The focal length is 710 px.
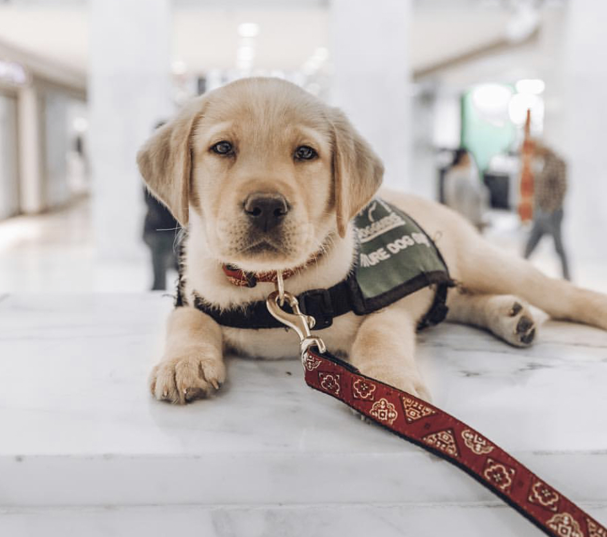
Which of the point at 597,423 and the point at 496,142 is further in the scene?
the point at 496,142

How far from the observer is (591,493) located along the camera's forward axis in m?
1.21

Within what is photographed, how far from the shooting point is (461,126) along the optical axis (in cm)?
2398

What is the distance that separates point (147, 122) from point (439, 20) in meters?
5.58

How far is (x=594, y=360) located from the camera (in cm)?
177

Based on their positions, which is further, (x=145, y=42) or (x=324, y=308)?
(x=145, y=42)

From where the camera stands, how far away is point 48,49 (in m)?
15.9

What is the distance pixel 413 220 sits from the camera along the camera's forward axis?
7.09ft

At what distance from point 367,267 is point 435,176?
19627 millimetres

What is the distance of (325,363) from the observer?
143cm

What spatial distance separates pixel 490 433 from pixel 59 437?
782mm

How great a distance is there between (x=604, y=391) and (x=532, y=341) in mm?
381

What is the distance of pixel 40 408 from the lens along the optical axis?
1.43 meters

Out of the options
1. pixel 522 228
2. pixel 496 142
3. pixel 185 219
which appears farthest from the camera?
pixel 496 142

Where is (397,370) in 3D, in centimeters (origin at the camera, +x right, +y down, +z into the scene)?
(20, 21, 147)

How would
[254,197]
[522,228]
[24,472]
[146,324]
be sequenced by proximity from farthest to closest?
[522,228]
[146,324]
[254,197]
[24,472]

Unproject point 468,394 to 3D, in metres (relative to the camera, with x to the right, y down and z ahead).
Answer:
(0.35, 0.27, 1.50)

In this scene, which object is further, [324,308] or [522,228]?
[522,228]

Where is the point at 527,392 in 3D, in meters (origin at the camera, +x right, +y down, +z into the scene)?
(0.48, 0.27, 1.52)

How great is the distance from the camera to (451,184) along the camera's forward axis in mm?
8898

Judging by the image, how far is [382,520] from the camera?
3.93 feet

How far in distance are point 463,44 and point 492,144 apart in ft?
32.1

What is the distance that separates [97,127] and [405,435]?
32.4 feet
